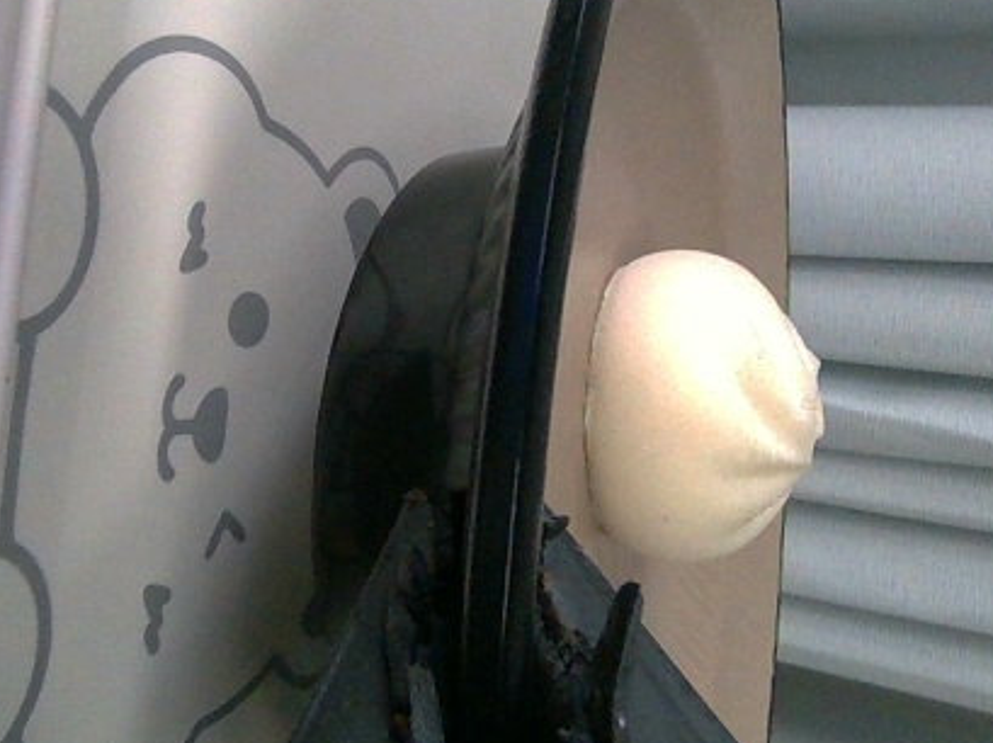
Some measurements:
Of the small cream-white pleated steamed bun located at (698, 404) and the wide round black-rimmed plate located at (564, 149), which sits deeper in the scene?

Looks like the small cream-white pleated steamed bun.

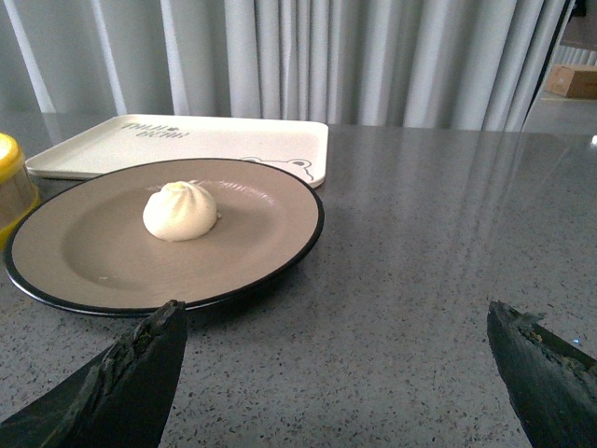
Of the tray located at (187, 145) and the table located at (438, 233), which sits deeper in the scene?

Looks like the tray.

